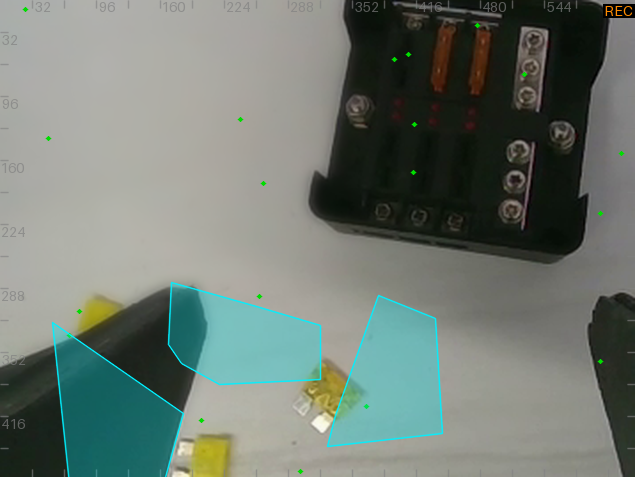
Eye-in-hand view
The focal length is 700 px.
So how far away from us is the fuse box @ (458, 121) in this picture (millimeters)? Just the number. 229
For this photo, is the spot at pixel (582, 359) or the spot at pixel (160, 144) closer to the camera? spot at pixel (582, 359)
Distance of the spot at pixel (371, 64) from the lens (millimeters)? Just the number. 245
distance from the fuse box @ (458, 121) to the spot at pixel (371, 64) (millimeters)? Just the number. 39
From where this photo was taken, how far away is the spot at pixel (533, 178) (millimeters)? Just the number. 221
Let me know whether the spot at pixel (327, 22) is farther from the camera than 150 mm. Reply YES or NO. YES
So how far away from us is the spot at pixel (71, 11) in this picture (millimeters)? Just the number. 293
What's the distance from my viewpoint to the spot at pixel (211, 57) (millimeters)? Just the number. 277
